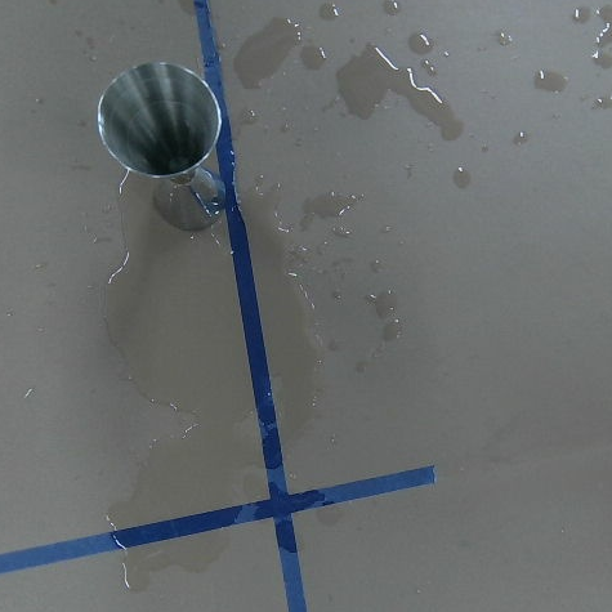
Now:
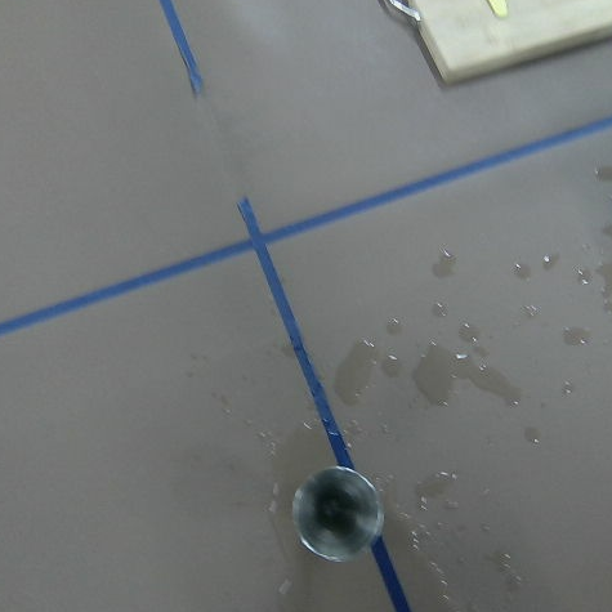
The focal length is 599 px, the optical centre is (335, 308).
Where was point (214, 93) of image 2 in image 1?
out of view
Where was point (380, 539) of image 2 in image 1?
[246, 247]
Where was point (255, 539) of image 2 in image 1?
[94, 211]
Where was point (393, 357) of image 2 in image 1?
[318, 47]
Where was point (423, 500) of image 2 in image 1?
[309, 218]
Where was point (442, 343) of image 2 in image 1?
[383, 46]
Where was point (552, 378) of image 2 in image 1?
[505, 121]
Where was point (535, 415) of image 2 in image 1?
[472, 158]
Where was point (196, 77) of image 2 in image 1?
out of view
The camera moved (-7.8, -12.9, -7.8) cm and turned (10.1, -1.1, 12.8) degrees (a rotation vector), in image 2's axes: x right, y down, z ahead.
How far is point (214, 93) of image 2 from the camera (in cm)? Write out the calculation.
Match in image 1: out of view, so can't triangulate
Estimated depth ≈ 53.1 cm
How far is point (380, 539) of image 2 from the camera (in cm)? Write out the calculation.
Match in image 1: (246, 247)
Lens distortion: small
With the camera's turn undone = (246, 247) rotated by (-10.1, 1.1, -12.8) degrees = (258, 372)
Disparity in y = 372 - 539 = -167 px
Pixels from centre = 372 - 308 = 64 px
Depth = (focal length * move down - pixels from centre * move ahead) / disparity = (599 * (-12.9) - 64 * (-7.8)) / (-167) = (-7727.1 - (-499.2)) / (-167) = -7227.9 / (-167) = 43.3 cm
